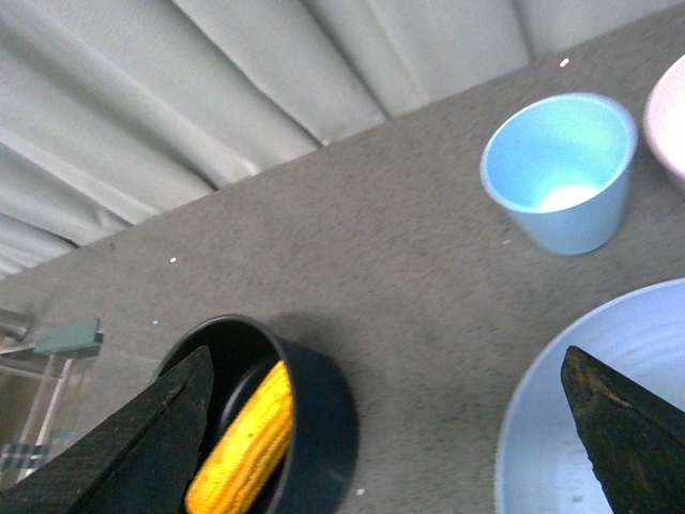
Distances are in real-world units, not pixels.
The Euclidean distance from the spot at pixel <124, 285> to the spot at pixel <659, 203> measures 0.65 metres.
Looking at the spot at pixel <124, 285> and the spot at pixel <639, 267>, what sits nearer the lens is the spot at pixel <639, 267>.
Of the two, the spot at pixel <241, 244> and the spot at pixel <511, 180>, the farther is the spot at pixel <241, 244>.
